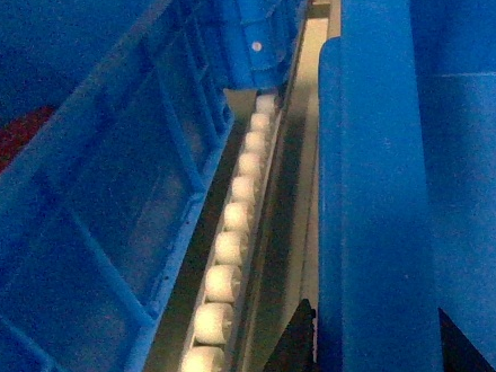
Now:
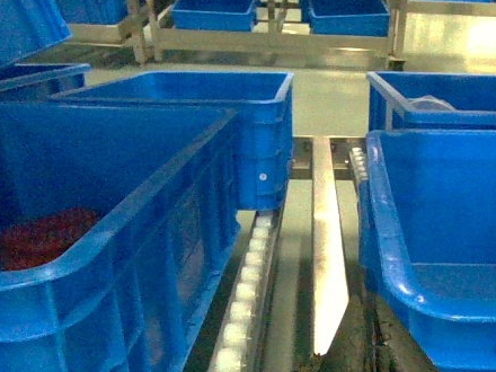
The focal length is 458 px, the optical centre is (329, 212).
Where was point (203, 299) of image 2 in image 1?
[180, 237]
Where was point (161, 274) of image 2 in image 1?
[83, 268]
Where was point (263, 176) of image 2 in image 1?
[256, 45]
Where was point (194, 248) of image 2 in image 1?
[150, 190]
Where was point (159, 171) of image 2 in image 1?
[40, 133]
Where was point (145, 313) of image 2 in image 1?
[61, 336]
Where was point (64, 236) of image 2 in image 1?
hidden
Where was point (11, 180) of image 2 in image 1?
out of view
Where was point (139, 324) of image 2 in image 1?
[44, 364]
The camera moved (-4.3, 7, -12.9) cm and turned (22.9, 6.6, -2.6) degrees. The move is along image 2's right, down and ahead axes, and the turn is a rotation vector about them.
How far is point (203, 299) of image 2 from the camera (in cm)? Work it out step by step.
In image 1: (180, 237)
Lens distortion: small
With the camera's turn undone = (180, 237) rotated by (-22.9, -6.6, 2.6) degrees = (92, 433)
Disparity in y = 433 - 299 = 134 px
Pixels from centre = 433 - 212 = 221 px
Depth = (focal length * move down - pixels from centre * move ahead) / disparity = (458 * 7 - 221 * (-12.9)) / 134 = (3206 - (-2850.9)) / 134 = 6056.9 / 134 = 45.2 cm
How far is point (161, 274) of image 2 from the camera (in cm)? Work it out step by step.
In image 1: (83, 268)
Lens distortion: small
With the camera's turn undone = (83, 268) rotated by (-22.9, -6.6, 2.6) degrees = (-41, 473)
Disparity in x = -41 - 161 = -202 px
Pixels from centre = -41 - 329 = -370 px
Depth = (focal length * move right - pixels from centre * move ahead) / disparity = (458 * (-4.3) - (-370) * (-12.9)) / (-202) = (-1969.4 - 4773) / (-202) = -6742.4 / (-202) = 33.4 cm
